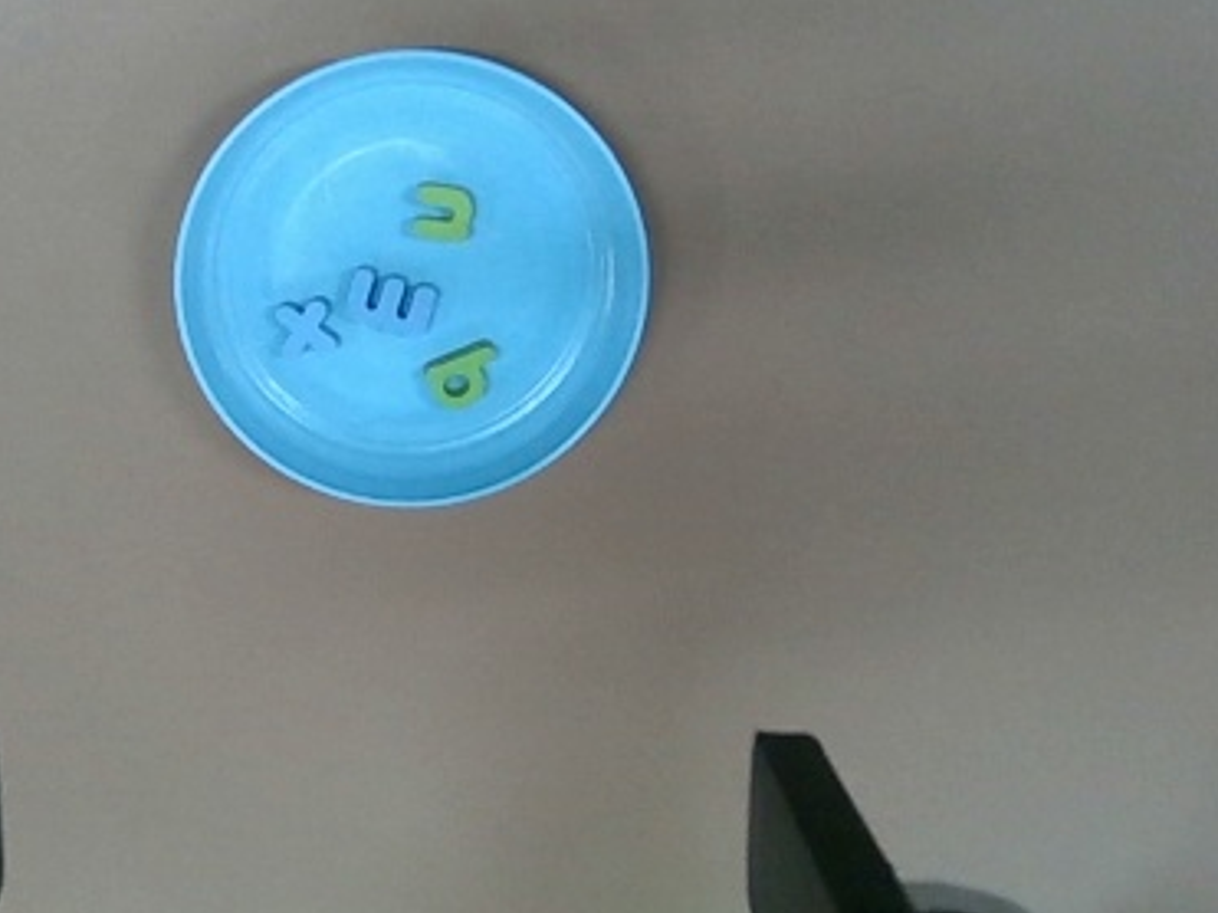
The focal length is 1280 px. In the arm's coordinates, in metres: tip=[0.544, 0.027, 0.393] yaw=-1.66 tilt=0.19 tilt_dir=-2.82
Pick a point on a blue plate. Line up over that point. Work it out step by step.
Blue plate: at (540, 162)
Spot straight below the gripper: (355, 225)
Error right in the image ≈ 0.079 m
Error up in the image ≈ 0.024 m
Image right, in the arm's axes = (cos(yaw), sin(yaw)) = (cos(-1.66), sin(-1.66)) = (-0.089, -0.996)
Image up, in the arm's axes = (-sin(yaw), cos(yaw)) = (0.996, -0.089)
Move = error right * image right + error up * image up = 0.079 * (-0.089, -0.996) + 0.024 * (0.996, -0.089) = (0.017, -0.081) m
Target = tip + move = (0.544, 0.027) + (0.017, -0.081) = (0.561, -0.054) m
Distance to move = sqrt(0.017^2 + (-0.081)^2) = 0.083 m
Lined up already (within 0.02 m)? 0.083 >= 0.02, so no
